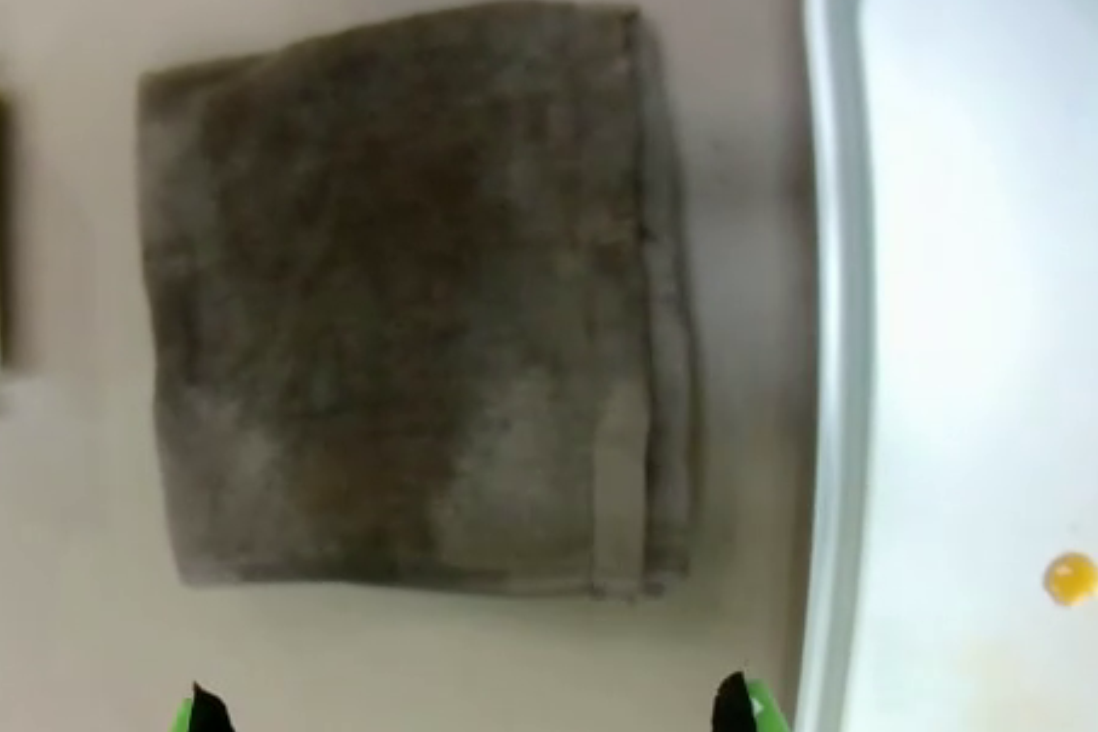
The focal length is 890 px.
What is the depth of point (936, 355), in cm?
21.0
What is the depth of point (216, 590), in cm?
29.9
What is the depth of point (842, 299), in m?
0.19
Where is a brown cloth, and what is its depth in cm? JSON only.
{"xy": [418, 294], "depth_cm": 24.4}
